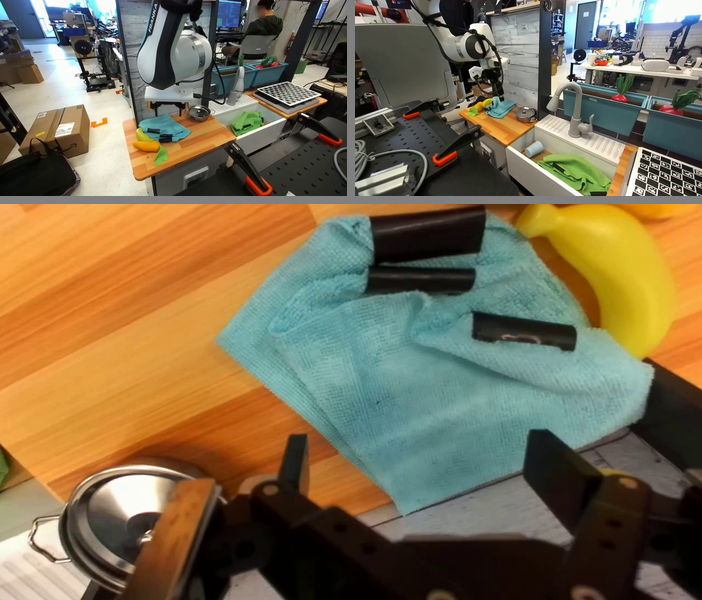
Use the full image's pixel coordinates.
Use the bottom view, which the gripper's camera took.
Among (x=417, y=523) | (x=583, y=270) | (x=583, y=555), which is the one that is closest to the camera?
(x=583, y=555)

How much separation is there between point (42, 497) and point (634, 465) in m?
0.360

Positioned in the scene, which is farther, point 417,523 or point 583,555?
point 417,523

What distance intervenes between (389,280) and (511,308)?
0.192ft

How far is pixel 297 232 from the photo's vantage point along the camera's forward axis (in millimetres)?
189

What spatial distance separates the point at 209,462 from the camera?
0.248 m

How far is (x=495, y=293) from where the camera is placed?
18.6 centimetres

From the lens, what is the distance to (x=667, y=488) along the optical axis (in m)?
0.180

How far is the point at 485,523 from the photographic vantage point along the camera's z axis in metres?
0.213

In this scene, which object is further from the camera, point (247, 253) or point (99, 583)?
point (99, 583)

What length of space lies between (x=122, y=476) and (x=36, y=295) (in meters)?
0.102

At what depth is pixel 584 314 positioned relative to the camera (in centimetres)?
19.4

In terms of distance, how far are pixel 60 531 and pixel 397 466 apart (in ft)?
0.648

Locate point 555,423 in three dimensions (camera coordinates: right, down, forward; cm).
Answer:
(10.0, 1.0, 19.8)

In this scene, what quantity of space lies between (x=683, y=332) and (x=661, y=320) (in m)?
0.034

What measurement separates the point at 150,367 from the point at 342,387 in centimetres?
10.7

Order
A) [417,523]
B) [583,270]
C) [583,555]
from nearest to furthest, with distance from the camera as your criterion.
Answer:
1. [583,555]
2. [583,270]
3. [417,523]

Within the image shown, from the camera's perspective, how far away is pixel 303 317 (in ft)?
0.630

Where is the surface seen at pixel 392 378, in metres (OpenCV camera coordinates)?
(0.020, -0.013, 0.203)

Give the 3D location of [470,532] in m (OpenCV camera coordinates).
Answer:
(0.063, 0.068, 0.214)

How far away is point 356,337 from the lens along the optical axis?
0.635 ft

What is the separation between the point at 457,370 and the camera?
0.199 m

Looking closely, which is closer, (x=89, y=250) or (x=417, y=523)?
(x=89, y=250)
